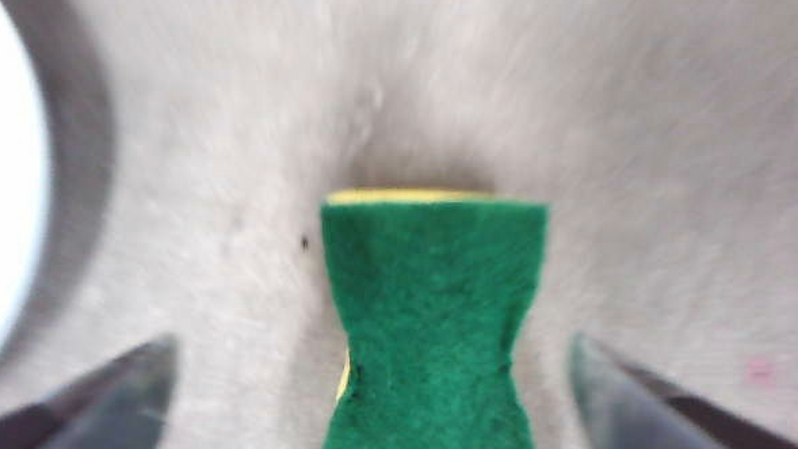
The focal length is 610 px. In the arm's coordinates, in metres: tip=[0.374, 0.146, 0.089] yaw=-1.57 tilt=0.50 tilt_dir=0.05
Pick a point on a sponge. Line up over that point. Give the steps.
Sponge: at (435, 269)
Where the gripper would land: (376, 339)
Gap right in the picture ≈ 0.016 m
Gap up in the picture ≈ 0.020 m
Picture right, in the arm's axes = (cos(yaw), sin(yaw)) = (cos(-1.57), sin(-1.57)) = (0.001, -1.000)
Picture up, in the arm's axes = (-sin(yaw), cos(yaw)) = (1.000, 0.001)
Move = gap right * picture right + gap up * picture up = 0.016 * (0.001, -1.000) + 0.020 * (1.000, 0.001) = (0.020, -0.016) m
New position = tip + move = (0.374, 0.146) + (0.020, -0.016) = (0.394, 0.130) m
Distance to move = sqrt(0.020^2 + (-0.016)^2) = 0.026 m
Lined up to begin with (within 0.02 m)? 0.026 >= 0.02, so no
